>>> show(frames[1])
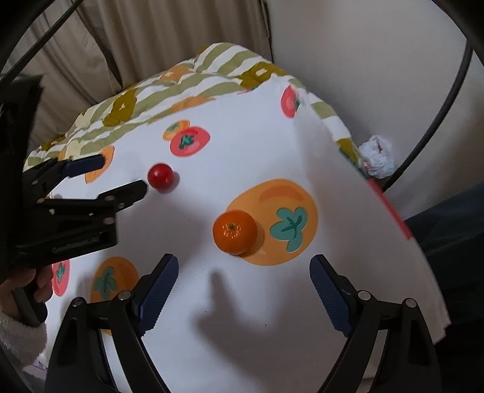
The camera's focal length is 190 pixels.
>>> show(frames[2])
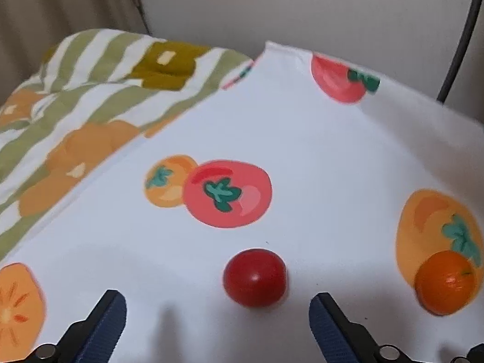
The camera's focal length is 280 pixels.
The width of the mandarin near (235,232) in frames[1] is 38 millimeters.
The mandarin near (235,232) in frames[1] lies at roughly 141 millimeters from the camera.
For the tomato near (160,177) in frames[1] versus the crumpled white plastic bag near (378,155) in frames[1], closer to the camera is the tomato.
